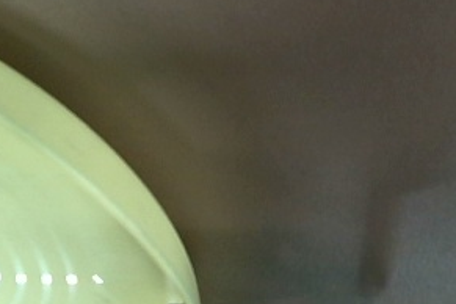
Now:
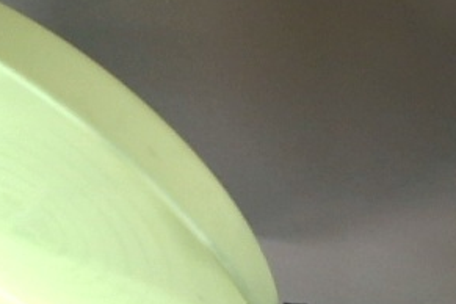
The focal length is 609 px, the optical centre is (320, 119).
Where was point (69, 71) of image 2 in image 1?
moved
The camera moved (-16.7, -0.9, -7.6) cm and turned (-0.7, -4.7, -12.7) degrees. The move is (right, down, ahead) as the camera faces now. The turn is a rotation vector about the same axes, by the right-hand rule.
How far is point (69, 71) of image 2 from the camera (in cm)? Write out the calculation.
In image 1: it moved, so can't triangulate
Depth by eye ≈ 11.3 cm
